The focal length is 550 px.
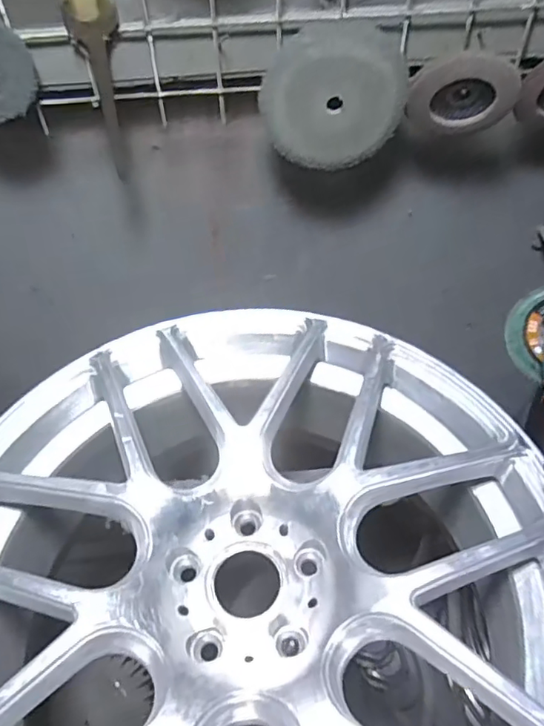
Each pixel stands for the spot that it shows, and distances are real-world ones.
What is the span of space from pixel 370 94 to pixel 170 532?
41.3 centimetres

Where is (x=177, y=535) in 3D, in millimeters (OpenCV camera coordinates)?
(-79, 145, 464)

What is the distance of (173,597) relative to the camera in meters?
0.446

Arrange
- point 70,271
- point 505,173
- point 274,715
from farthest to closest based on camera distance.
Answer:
point 70,271 > point 505,173 > point 274,715

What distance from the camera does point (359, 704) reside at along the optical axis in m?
0.868

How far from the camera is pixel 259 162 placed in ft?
1.908

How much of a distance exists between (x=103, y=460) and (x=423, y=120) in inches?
18.03

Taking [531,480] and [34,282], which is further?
[34,282]

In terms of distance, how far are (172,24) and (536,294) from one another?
1.219 ft

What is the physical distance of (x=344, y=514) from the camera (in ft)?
1.503

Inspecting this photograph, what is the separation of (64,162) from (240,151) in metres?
0.181

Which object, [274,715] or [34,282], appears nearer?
[274,715]

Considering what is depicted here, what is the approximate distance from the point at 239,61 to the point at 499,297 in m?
0.473

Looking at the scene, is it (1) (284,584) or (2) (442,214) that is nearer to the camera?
(1) (284,584)

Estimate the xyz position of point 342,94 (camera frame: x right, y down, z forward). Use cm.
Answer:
(6.1, -23.3, 48.3)

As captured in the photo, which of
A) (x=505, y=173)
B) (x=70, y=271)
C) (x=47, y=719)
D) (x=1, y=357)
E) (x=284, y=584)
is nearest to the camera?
(x=284, y=584)

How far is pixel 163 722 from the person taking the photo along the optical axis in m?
0.365

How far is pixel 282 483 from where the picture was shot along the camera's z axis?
1.589 ft

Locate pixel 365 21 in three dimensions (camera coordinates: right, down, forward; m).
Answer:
(0.075, -0.273, 0.443)

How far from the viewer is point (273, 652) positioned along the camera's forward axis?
0.430 metres

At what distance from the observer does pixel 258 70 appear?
1.541 feet

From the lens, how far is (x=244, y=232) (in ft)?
2.174

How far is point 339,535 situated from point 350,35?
0.405m
